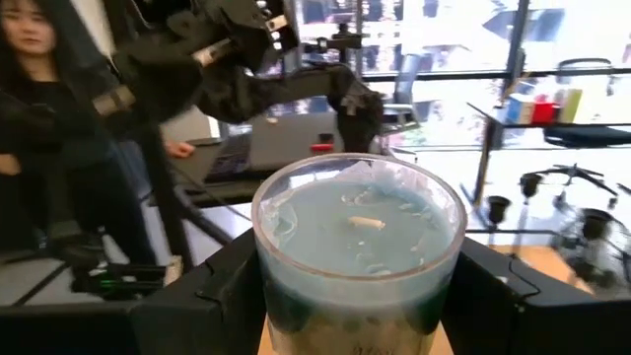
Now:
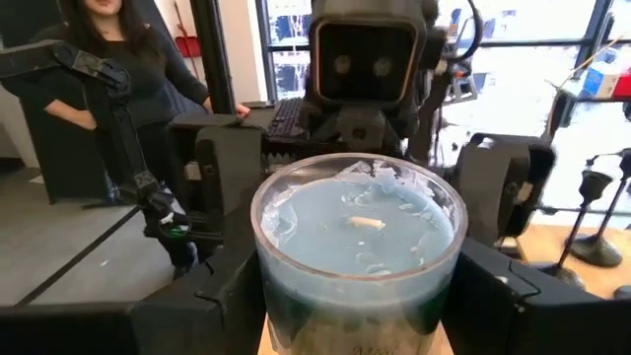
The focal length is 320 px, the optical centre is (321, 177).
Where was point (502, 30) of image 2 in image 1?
[438, 64]
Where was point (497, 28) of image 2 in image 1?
[434, 63]
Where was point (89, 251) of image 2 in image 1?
hidden
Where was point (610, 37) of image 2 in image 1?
[525, 69]
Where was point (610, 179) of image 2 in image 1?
[511, 204]
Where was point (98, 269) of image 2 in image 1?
hidden
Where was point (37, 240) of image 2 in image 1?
out of view
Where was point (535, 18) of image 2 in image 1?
[463, 54]
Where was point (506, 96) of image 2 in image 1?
[446, 123]
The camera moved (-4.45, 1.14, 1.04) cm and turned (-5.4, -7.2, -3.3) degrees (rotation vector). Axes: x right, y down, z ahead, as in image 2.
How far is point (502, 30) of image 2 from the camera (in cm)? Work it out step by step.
Match in image 1: (438, 64)
Lens distortion: small
Corrected for the turn = (438, 64) rotated by (5.4, 7.2, 3.3) degrees = (500, 30)
Parallax in x = 500 - 502 = -2 px, too small to triangulate
Depth by eye: about 307.8 cm
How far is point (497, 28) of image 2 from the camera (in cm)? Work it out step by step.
Match in image 1: (434, 63)
Lens distortion: small
Corrected for the turn = (434, 63) rotated by (5.4, 7.2, 3.3) degrees = (495, 29)
Parallax in x = 495 - 497 = -2 px, too small to triangulate
Depth by eye: about 307.7 cm
